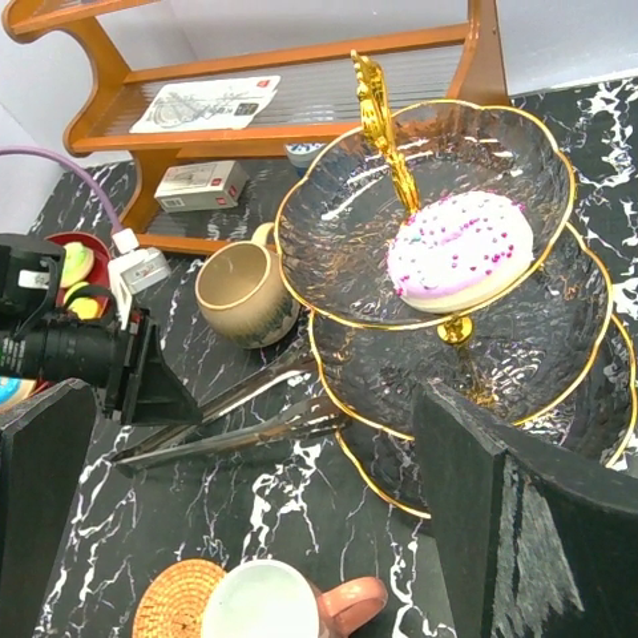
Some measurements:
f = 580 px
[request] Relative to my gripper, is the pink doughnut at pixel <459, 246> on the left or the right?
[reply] I'd say right.
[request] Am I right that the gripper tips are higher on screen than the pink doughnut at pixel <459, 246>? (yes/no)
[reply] No.
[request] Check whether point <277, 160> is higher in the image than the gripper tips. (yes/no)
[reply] Yes.
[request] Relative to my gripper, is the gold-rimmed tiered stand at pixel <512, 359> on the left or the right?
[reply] I'd say right.
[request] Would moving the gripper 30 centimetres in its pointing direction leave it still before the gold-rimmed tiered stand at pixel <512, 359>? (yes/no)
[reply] no
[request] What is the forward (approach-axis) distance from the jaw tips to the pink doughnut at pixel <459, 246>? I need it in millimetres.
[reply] It's 110 millimetres.
